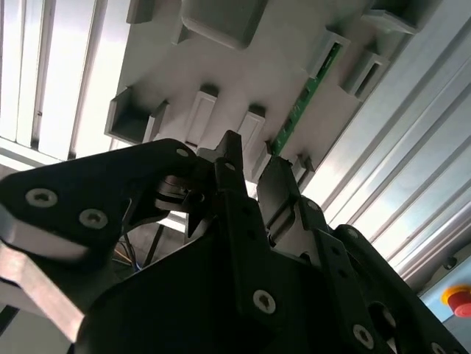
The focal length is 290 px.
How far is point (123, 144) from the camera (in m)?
0.307
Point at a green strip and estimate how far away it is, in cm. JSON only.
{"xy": [313, 82], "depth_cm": 24.1}
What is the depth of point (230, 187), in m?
0.106
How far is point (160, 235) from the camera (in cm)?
141.3
